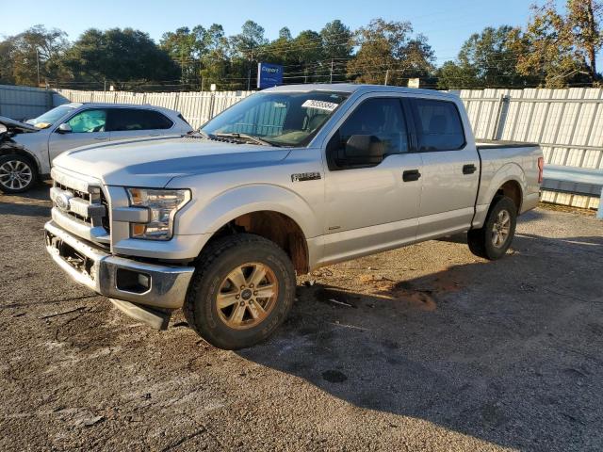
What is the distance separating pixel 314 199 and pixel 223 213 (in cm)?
82

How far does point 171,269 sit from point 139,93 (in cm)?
2294

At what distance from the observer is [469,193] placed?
16.9 feet

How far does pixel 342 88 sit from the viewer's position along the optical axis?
4199 mm

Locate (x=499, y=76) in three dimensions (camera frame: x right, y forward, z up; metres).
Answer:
(26.19, 60.66, 19.72)

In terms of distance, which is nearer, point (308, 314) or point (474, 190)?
point (308, 314)

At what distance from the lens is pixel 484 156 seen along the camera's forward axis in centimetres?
526

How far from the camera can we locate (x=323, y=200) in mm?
3650

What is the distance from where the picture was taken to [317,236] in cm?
370

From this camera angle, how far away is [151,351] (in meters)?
3.30

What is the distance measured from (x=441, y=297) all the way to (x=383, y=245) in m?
0.93

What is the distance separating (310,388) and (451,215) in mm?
2829

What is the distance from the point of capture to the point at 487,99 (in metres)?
12.7

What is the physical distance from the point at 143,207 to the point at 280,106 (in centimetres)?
189

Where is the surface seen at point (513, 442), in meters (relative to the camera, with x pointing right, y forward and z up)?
(1.17, 2.54, -1.19)

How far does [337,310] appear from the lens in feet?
13.7

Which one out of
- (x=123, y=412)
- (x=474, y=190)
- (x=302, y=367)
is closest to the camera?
(x=123, y=412)

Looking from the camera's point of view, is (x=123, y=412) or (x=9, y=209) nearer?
(x=123, y=412)

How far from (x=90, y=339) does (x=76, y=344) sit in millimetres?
104

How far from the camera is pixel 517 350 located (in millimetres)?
3609

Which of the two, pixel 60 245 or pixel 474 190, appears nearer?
pixel 60 245

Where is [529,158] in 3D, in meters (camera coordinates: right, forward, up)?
(3.03, 6.09, 0.89)

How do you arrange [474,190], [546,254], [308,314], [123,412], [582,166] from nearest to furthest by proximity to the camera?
[123,412], [308,314], [474,190], [546,254], [582,166]
